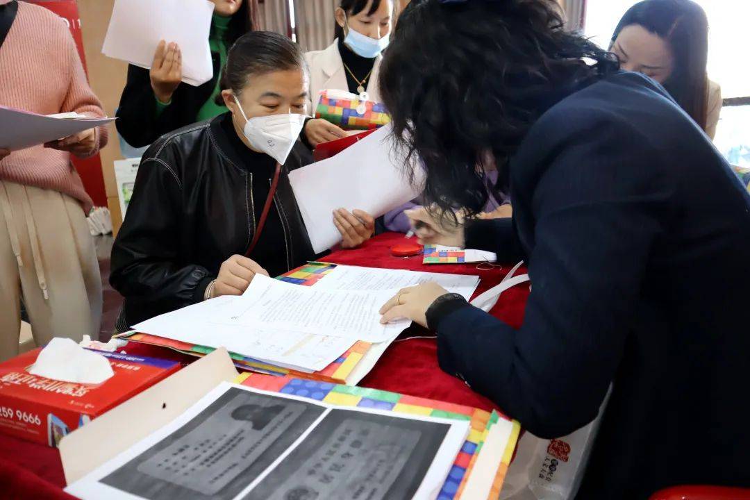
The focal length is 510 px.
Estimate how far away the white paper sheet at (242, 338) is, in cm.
70.5
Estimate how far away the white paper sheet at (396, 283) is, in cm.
99.8
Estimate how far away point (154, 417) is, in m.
0.503
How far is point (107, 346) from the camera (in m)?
0.734
